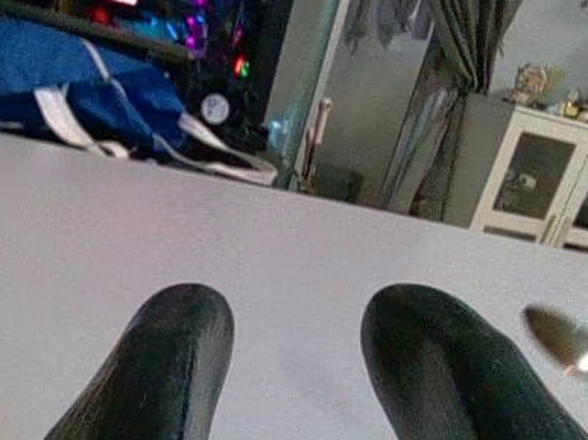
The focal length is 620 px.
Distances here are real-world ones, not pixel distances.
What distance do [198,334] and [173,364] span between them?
0.012 m

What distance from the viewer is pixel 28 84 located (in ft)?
2.379

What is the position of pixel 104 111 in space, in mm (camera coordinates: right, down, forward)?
(-242, -138, 787)

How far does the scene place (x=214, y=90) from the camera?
0.979 metres

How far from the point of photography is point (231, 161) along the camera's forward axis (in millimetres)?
890

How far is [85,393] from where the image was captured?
0.070 metres

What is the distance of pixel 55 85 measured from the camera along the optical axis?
0.744m

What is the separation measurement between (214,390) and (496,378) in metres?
0.040

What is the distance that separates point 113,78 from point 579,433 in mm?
787

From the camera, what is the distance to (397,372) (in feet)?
0.315

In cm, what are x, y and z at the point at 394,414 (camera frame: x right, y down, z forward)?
(1.6, 3.2, 10.0)

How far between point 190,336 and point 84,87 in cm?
74.9

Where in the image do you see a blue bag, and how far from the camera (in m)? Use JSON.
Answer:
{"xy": [23, 79], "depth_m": 0.723}

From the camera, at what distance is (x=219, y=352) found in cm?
9.5

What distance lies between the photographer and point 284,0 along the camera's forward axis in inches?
43.21
